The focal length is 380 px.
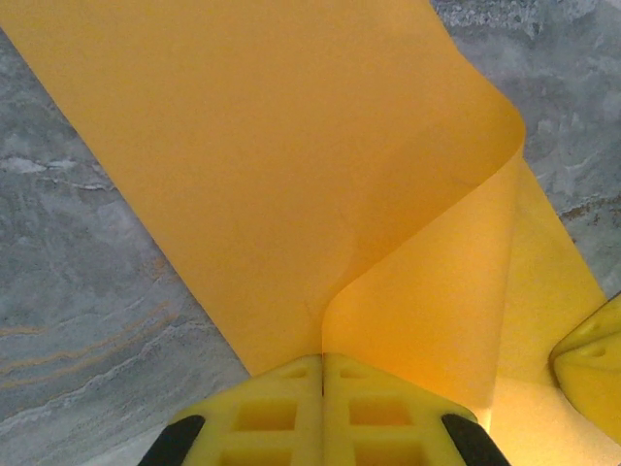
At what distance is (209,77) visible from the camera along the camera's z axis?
0.298 ft

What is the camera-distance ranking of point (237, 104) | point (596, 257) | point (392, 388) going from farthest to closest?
point (596, 257), point (237, 104), point (392, 388)

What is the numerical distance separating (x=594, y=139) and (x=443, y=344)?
0.082 metres

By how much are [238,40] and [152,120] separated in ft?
0.093

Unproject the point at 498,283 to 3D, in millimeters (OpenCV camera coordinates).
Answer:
(51, 14, 105)

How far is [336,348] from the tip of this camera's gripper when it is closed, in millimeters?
8

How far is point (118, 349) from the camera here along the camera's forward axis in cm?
8.8

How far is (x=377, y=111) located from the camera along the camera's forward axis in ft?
0.327

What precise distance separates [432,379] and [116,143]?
0.322 feet

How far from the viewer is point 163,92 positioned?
8.9 cm

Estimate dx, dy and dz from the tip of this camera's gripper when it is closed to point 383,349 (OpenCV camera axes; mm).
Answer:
(16, -5, 5)

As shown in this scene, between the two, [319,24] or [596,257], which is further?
[596,257]

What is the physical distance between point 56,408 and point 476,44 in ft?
0.475

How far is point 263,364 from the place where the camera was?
0.307ft

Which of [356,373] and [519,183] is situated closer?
[356,373]

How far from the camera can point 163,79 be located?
89 mm

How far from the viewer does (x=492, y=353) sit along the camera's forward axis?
0.343 feet

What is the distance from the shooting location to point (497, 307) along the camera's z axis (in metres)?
0.105

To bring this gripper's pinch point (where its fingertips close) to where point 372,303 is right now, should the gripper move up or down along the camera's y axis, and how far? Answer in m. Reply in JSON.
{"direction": "up", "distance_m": 0.017}

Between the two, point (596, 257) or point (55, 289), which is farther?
point (596, 257)

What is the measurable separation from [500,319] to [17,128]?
130 millimetres

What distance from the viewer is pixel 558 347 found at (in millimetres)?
110

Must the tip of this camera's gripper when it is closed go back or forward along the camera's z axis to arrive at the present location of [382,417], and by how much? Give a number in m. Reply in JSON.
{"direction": "back", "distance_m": 0.021}

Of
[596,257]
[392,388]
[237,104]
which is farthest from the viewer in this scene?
[596,257]

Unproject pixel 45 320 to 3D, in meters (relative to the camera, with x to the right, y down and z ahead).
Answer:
(-0.061, 0.020, 0.085)

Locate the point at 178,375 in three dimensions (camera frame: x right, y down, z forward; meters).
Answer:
(-0.033, 0.034, 0.090)

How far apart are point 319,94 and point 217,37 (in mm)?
28
